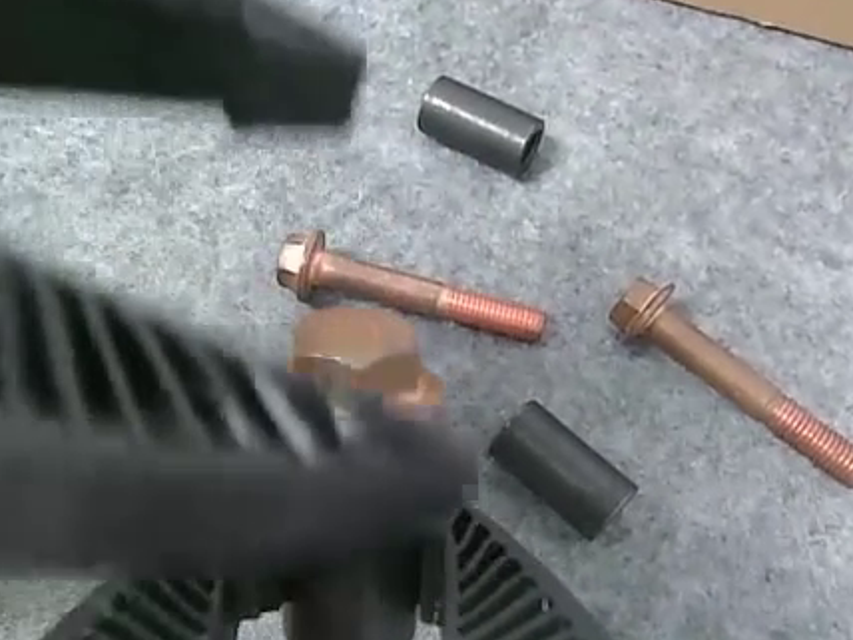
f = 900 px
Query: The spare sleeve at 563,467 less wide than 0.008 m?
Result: Nope
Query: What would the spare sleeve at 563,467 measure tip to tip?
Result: Along its longest axis, the spare sleeve at 563,467 measures 0.034 m.
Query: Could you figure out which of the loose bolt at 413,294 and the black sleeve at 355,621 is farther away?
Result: Of the loose bolt at 413,294 and the black sleeve at 355,621, the one sitting further away is the loose bolt.
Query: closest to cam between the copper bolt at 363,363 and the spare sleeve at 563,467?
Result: Between the copper bolt at 363,363 and the spare sleeve at 563,467, the one closer to the camera is the copper bolt.
